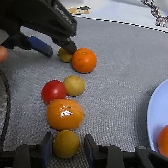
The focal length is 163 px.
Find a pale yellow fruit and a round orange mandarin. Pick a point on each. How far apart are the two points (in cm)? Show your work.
Pale yellow fruit: pixel (74, 85), depth ≈ 20.3 cm
Round orange mandarin: pixel (84, 60), depth ≈ 22.8 cm
Offset across the image ≈ 4.2 cm
Depth offset = 22.8 - 20.3 = 2.5 cm
Total distance = √(offset across the image² + depth offset²) = √(4.2² + 2.5²) = 4.9 cm
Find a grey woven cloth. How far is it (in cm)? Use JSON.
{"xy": [114, 66], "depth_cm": 25.0}
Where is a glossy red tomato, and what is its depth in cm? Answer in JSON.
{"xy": [53, 92], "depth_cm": 19.3}
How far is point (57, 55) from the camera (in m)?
0.27
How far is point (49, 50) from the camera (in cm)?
25.4
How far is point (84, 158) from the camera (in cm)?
15.9
